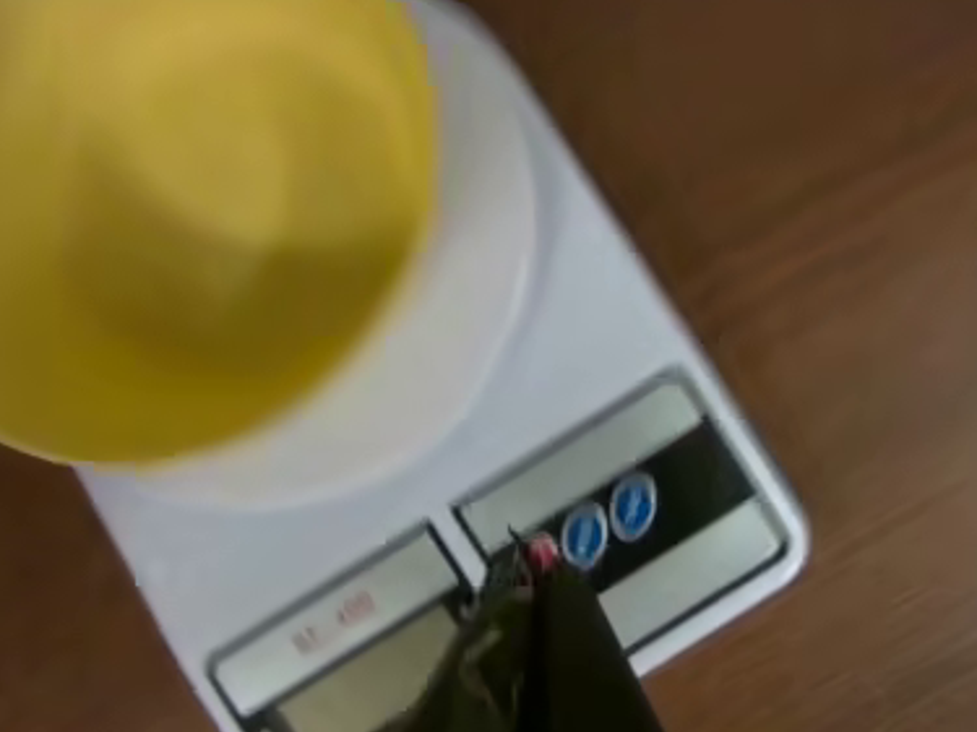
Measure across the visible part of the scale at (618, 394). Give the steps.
Real span ~ 15.4 cm
Opposite edges: (133, 580), (635, 253)
Apparent span = sqrt((635 - 133)**2 + (580 - 253)**2) = 599 px
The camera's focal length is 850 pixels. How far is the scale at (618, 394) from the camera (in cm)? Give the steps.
Depth = focal length * real span / apparent span = 850 * 15.4 / 599 = 21.9 cm
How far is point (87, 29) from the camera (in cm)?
19.4
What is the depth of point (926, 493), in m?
0.229
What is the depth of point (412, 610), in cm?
21.3
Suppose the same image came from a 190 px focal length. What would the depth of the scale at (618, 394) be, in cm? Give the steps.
Depth = focal length * real span / apparent span = 190 * 15.4 / 599 = 4.9 cm
